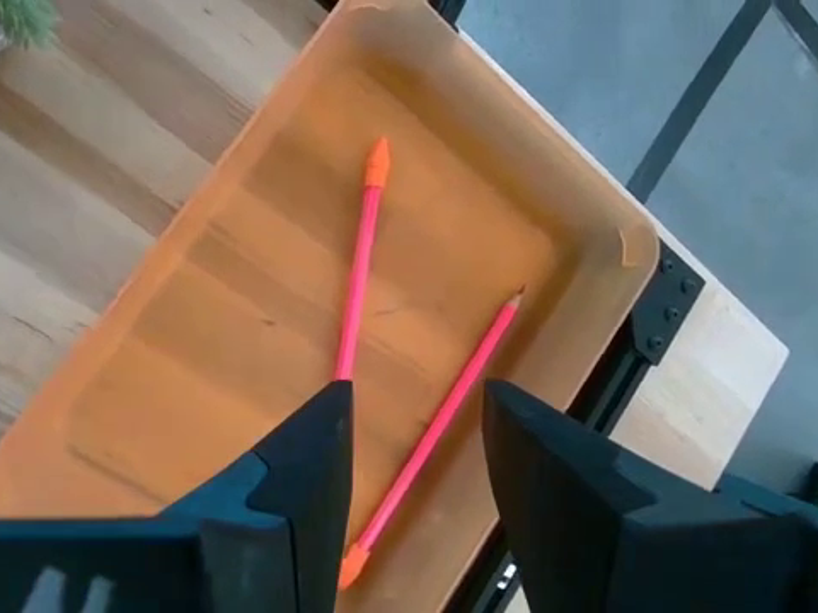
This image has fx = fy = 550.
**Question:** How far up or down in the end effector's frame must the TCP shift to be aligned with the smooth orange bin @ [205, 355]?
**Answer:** Move 0.061m down.

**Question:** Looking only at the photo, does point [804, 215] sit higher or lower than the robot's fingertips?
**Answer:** Point [804, 215] is higher in the photo.

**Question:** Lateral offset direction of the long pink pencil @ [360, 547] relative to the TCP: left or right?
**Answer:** Should be left.

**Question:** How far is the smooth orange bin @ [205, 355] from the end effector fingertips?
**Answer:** About 0.186m from the smooth orange bin @ [205, 355].

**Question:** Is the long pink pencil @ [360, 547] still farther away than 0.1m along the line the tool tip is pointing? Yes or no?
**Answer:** Yes.

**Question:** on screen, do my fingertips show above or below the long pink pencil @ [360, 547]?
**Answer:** In the camera image, the fingertips are above the long pink pencil @ [360, 547].

